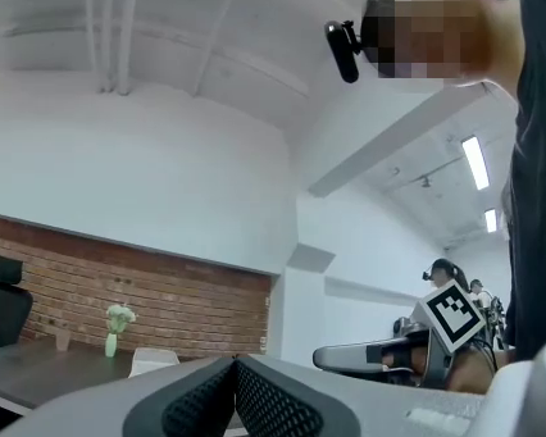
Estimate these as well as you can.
Q: Determine whether point <160, 149> or point <265, 108> is closer to the camera. Tell me briefly.
A: Point <160, 149>, it seems.
Q: For point <332, 265> and point <101, 178>, which is farther from the camera? Tell me briefly.
A: That's point <332, 265>.
Q: What depth does the camera see point <218, 131> at? Tell me briefly.
A: Point <218, 131> sits about 1.78 m away.
Q: the depth at point <254, 333>? Tell me briefly.
A: Close to 1.31 m.
